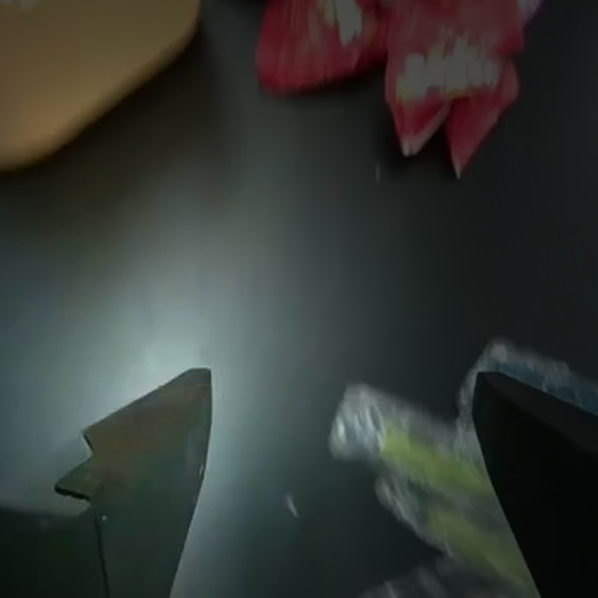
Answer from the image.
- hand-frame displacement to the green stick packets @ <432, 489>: right 42 millimeters, down 81 millimeters, forward 73 millimeters
